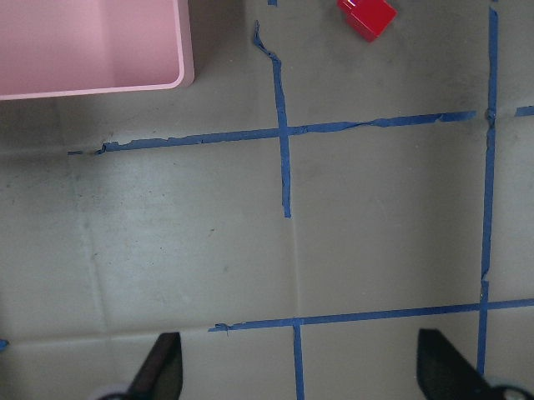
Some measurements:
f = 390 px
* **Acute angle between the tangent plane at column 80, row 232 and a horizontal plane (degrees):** 0
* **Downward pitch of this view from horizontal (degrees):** 78
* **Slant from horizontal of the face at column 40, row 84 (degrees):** 2
